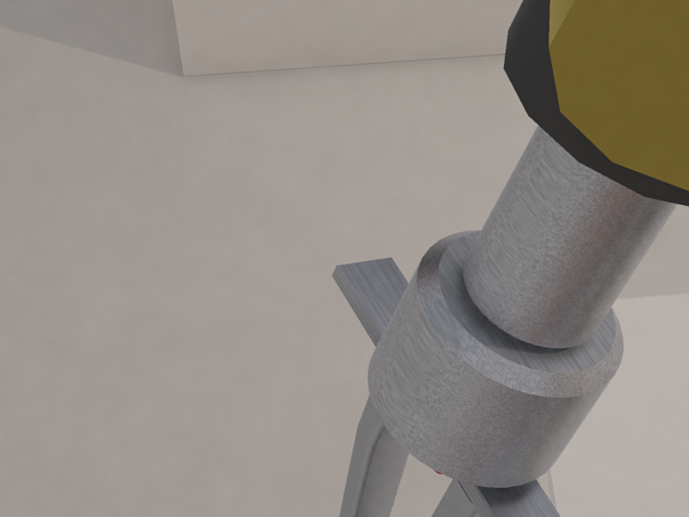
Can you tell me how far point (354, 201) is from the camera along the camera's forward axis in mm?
1975

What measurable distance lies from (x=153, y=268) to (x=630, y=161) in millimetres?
1582

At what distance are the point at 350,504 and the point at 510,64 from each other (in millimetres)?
197

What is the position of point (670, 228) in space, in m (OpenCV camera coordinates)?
(0.399, -0.036, 1.951)

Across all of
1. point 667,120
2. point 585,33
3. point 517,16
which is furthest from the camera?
point 517,16

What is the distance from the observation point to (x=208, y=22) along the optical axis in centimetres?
198.6

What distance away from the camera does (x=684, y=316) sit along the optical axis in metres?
0.912

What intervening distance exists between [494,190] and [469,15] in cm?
22.7

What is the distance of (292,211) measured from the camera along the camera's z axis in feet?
6.455

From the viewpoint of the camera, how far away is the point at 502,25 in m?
2.037

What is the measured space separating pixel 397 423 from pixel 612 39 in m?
0.168

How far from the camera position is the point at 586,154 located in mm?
381

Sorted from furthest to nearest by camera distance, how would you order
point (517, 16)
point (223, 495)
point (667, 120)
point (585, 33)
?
point (223, 495), point (517, 16), point (667, 120), point (585, 33)

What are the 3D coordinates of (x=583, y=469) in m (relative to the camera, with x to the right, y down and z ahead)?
(0.129, 0.114, 0.863)

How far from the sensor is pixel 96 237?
195.0 centimetres

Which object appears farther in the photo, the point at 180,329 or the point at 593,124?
the point at 180,329

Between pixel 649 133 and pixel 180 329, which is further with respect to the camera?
pixel 180 329

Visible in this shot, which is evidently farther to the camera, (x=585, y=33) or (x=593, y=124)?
(x=593, y=124)

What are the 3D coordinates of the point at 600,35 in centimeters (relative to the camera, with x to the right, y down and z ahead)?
(5.4, -4.7, 33.5)

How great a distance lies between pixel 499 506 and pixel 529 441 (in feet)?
0.089

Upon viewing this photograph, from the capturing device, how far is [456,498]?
1.591 ft

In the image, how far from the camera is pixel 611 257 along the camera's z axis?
1.383 ft

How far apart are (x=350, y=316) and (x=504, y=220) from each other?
4.789ft
